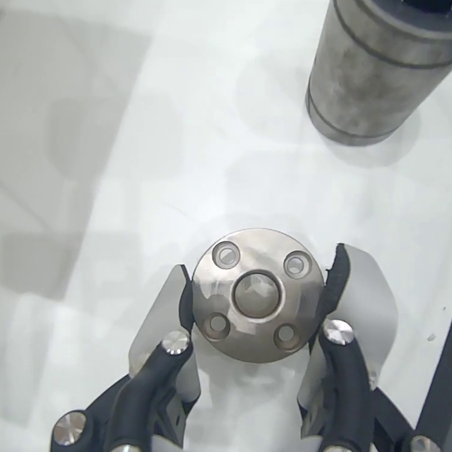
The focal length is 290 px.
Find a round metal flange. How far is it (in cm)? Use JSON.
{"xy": [258, 285], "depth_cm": 11.5}
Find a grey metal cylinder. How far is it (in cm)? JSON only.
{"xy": [401, 23], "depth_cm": 7.4}
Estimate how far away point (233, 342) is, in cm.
11.4
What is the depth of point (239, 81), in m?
0.148
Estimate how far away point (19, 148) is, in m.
0.154
